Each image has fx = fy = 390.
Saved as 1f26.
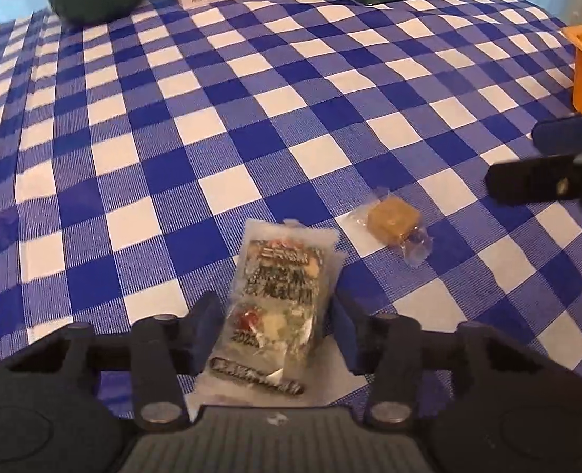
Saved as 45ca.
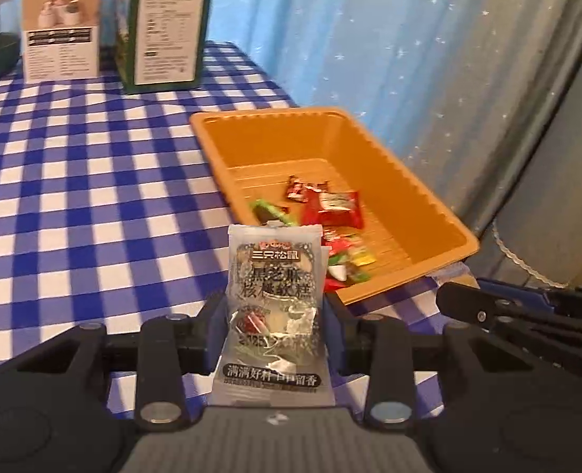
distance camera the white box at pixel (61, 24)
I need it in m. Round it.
I'd estimate 0.47 metres.
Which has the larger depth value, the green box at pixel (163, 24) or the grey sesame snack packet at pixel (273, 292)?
The green box is farther.
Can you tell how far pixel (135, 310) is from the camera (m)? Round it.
Maybe 0.30 metres.
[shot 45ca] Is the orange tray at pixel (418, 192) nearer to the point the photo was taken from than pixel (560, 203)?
Yes.
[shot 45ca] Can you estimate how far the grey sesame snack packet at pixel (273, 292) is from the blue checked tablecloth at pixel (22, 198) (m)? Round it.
Looks like 0.34 metres.
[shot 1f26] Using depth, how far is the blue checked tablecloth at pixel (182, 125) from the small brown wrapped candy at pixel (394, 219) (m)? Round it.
About 0.14 metres.
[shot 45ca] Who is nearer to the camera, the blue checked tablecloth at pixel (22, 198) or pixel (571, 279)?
The blue checked tablecloth at pixel (22, 198) is the nearer one.
